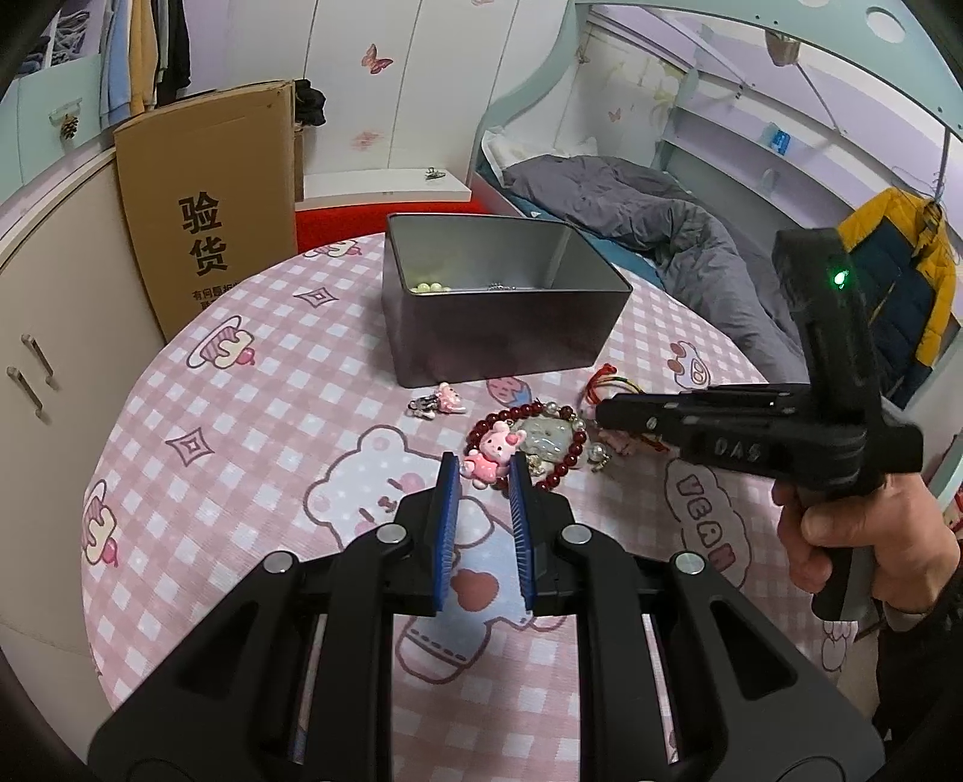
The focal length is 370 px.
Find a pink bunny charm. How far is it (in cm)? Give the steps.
Location: (483, 465)
Edge pixels: (472, 479), (515, 432)
Size in pixels = sqrt((515 - 472)**2 + (479 - 432)**2) = 64 px
True size ~ 3.4 cm
Distance = focal length * true size / size in pixels = 370 * 3.4 / 64 = 19.7 cm
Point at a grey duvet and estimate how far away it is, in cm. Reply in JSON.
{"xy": [714, 270], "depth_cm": 80.6}
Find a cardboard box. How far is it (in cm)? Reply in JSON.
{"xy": [205, 166], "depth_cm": 53.8}
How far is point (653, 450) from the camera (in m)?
0.220
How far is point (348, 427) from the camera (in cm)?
18.9
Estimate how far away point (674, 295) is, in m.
0.971
